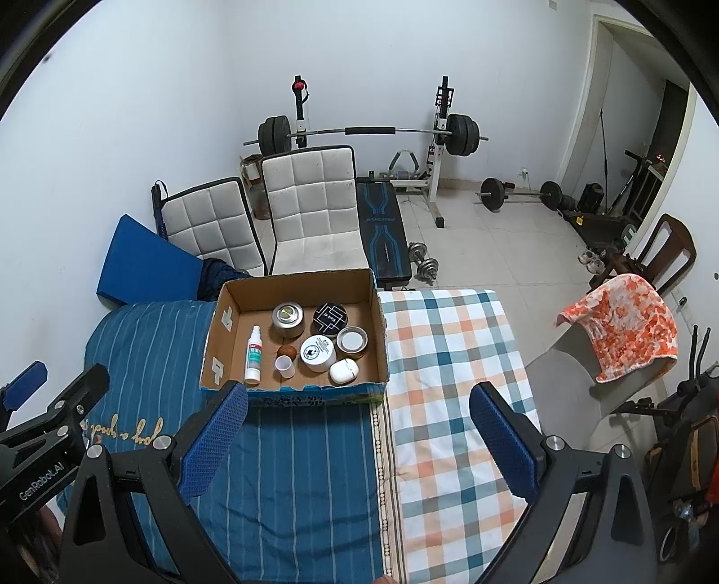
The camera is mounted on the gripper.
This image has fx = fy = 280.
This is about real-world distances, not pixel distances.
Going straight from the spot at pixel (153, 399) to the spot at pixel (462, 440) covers 66.6cm.
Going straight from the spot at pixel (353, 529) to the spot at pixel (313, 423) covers 21.6cm.
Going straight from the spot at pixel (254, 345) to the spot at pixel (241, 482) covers 28.1cm.
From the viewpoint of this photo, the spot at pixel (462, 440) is 44.8cm away.
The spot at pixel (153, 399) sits 47.9cm from the camera.
